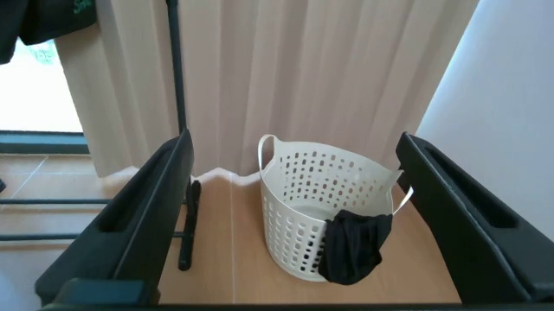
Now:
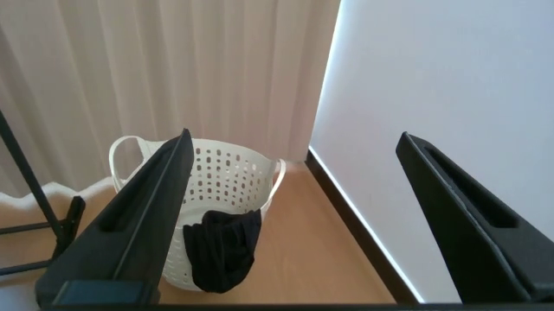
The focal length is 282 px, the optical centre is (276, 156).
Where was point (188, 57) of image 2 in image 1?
[316, 69]
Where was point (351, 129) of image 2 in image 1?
[460, 150]
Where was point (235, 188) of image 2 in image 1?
[340, 192]
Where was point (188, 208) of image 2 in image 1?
[293, 205]
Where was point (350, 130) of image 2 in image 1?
[458, 152]
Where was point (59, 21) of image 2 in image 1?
[220, 32]
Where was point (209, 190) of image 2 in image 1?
[315, 191]
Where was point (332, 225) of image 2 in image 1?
[426, 242]
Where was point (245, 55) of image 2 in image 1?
[365, 72]
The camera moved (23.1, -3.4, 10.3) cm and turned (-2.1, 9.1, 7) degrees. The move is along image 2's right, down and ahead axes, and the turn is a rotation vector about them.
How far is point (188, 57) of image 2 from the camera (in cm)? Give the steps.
Match in image 1: (316, 69)
Lens distortion: small
Without the rotation = (316, 69) rotated by (2.1, -9.1, -7) degrees = (260, 57)
Disparity in x = 260 − 188 = 72 px
Pixels from centre = 260 − 276 = -16 px
Depth = (focal length × move right − pixels from centre × move ahead) / disparity = (282 × 23.1 − (-16) × 10.3) / 72 = (6514.2 − (-164.8)) / 72 = 6679 / 72 = 92.8 cm
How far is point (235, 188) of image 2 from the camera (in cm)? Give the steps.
Match in image 1: (340, 192)
Lens distortion: small
Without the rotation = (340, 192) rotated by (2.1, -9.1, -7) degrees = (297, 176)
Disparity in x = 297 − 235 = 62 px
Pixels from centre = 297 − 276 = 21 px
Depth = (focal length × move right − pixels from centre × move ahead) / disparity = (282 × 23.1 − 21 × 10.3) / 62 = (6514.2 − 216.3) / 62 = 6297.9 / 62 = 101.6 cm
